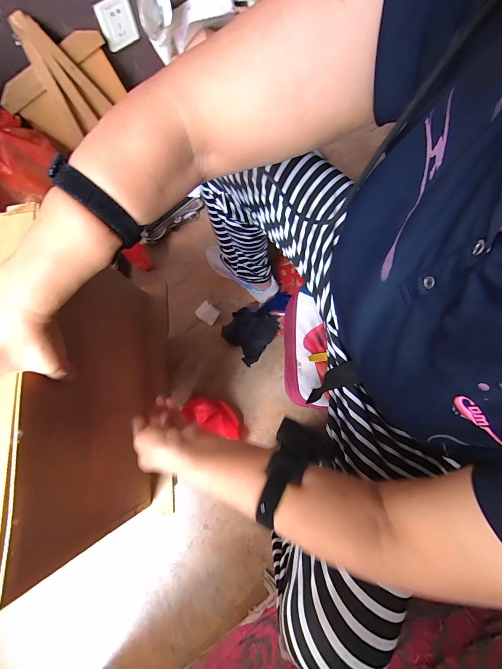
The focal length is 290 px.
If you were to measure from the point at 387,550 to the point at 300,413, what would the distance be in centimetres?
56.7

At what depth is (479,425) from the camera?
7.73 inches

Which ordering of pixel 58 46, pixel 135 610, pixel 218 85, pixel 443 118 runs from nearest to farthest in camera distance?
pixel 443 118 → pixel 218 85 → pixel 58 46 → pixel 135 610

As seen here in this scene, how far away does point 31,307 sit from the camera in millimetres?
241

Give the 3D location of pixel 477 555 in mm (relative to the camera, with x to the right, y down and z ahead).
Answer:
(144, 141, 183)

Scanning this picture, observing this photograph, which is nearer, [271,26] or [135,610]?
[271,26]

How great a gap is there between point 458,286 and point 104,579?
1.125 m

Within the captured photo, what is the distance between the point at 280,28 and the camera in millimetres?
179

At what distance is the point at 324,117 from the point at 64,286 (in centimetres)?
24.6

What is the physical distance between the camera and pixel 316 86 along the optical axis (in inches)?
7.47

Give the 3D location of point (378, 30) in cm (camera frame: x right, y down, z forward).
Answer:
(7.4, -17.6, 16.6)

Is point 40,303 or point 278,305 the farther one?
point 278,305

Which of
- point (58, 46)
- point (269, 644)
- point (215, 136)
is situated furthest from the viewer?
point (58, 46)

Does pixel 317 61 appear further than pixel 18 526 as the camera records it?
No

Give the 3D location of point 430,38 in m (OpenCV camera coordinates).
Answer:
(0.098, -0.162, 0.157)

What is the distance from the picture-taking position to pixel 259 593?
69.2 centimetres

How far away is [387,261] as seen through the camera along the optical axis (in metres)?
0.234

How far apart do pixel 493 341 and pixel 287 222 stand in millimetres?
337

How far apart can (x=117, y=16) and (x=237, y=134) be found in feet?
2.815

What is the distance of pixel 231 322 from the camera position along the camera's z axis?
83.6 cm

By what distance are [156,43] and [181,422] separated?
96.6 centimetres

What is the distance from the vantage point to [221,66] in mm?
199

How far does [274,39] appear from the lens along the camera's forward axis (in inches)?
7.20
